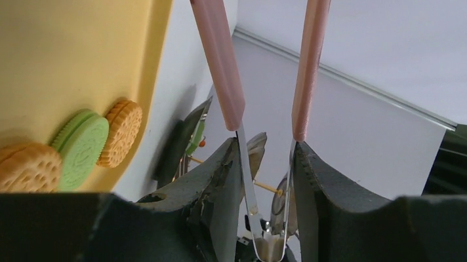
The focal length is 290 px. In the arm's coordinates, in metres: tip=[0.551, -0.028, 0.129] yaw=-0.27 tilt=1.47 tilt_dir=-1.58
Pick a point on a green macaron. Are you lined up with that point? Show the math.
Green macaron: at (80, 147)
Going straight down, the gripper lands at: (68, 84)
Gap right in the picture: about -0.035 m, ignoring height (the point only appears right of the landing spot because of the viewpoint)
Gap up in the picture: about 0.004 m
Picture right, in the arm's axes = (cos(yaw), sin(yaw)) = (cos(-0.27), sin(-0.27)) = (0.964, -0.267)
Picture up, in the arm's axes = (-sin(yaw), cos(yaw)) = (0.267, 0.964)
Move = gap right * picture right + gap up * picture up = -0.035 * (0.964, -0.267) + 0.004 * (0.267, 0.964) = (-0.033, 0.013) m
Target = tip + move = (0.551, -0.028) + (-0.033, 0.013) = (0.518, -0.015) m
Distance to move = sqrt((-0.033)^2 + 0.013^2) = 0.035 m
Lined up (within 0.02 m)? 0.035 >= 0.02, so no
